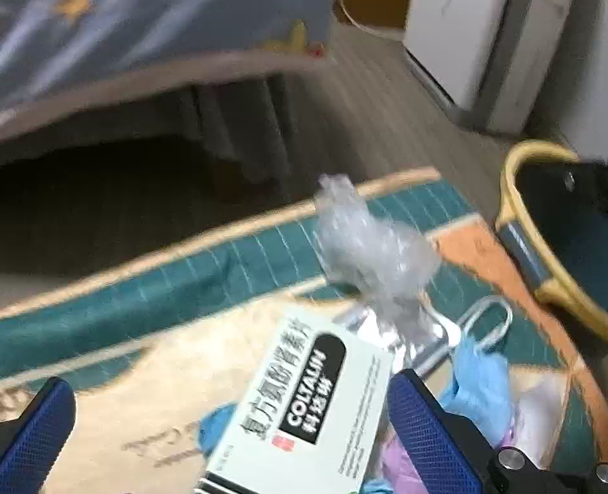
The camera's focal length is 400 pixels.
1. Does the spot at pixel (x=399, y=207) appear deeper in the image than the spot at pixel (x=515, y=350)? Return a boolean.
true
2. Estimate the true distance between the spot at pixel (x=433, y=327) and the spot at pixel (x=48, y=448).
24.2 centimetres
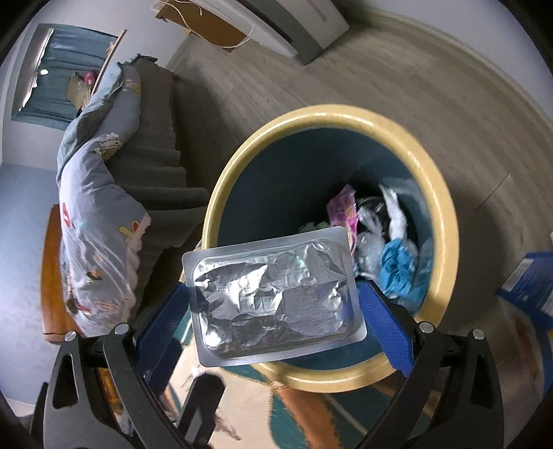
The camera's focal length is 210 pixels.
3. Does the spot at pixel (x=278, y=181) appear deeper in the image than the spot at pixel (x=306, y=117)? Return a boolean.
true
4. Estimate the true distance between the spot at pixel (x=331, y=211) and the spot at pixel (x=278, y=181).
11.1 centimetres
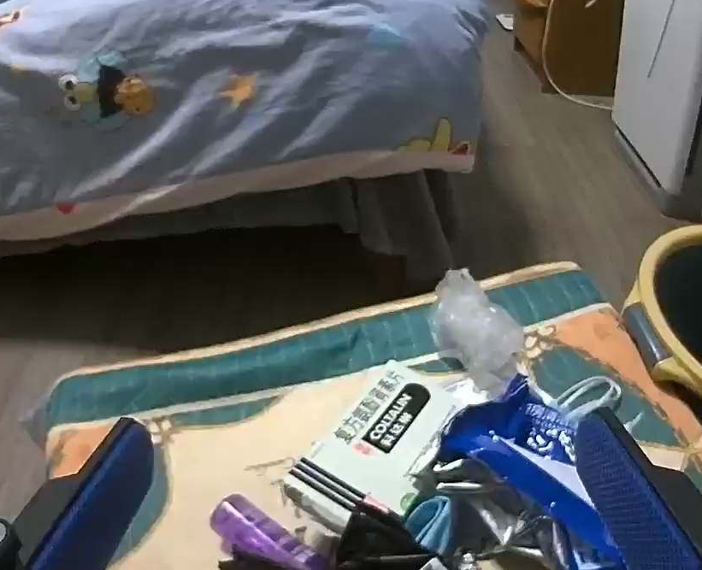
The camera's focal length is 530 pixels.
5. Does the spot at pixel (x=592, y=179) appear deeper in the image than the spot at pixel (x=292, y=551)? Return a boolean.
true
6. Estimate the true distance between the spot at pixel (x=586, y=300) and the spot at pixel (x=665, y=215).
66.1 centimetres
